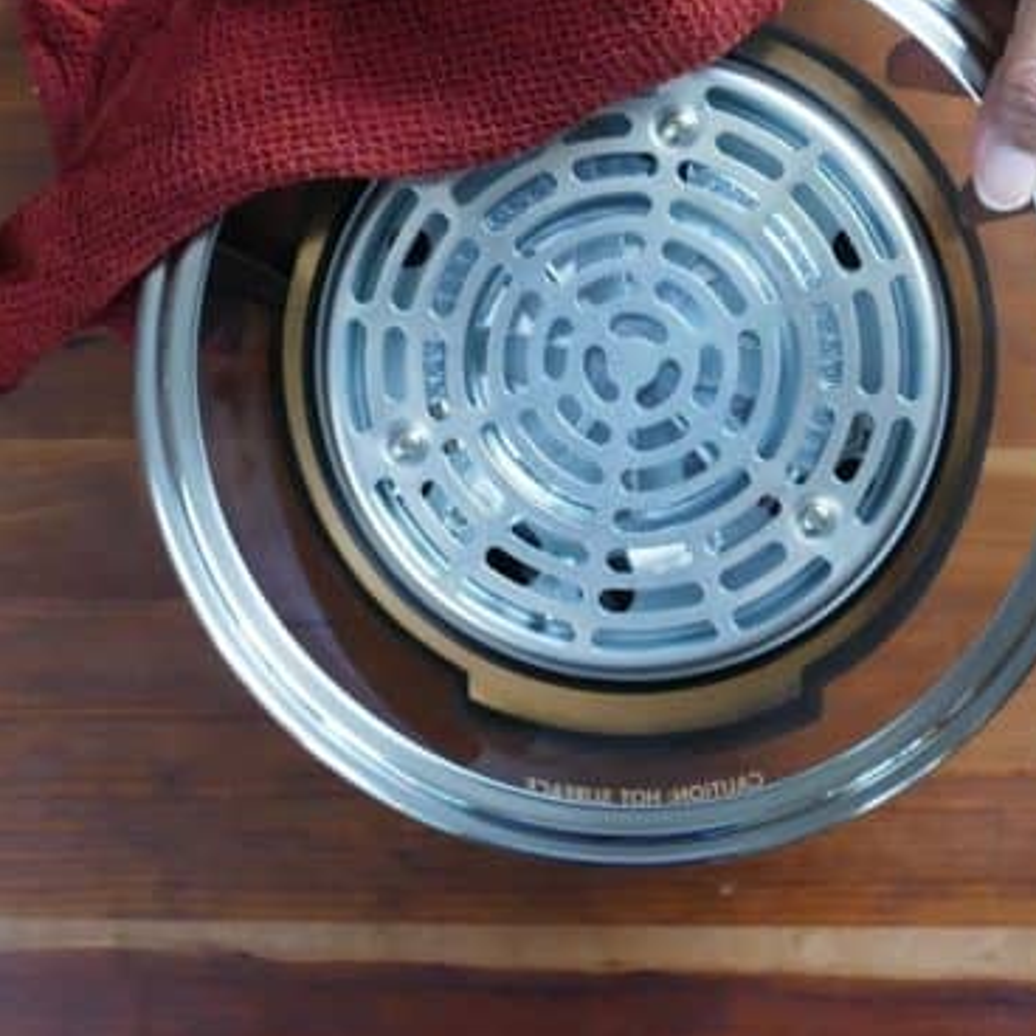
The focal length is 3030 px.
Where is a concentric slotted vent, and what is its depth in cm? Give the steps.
Location: (637, 381)
Edges: (342, 502), (930, 266)
Span in the image = sqrt((930 - 342)^2 + (502 - 266)^2) = 634 px
True span ≈ 20.5 cm
Distance = focal length * true span / span in the image = 3030 * 20.5 / 634 = 98.0 cm
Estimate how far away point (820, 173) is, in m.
0.981
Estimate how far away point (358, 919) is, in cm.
107.7
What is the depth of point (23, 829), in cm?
107.9
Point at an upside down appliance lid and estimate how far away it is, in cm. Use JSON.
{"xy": [648, 440], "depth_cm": 98.2}
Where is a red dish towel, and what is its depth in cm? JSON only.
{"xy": [342, 63], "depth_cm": 93.1}
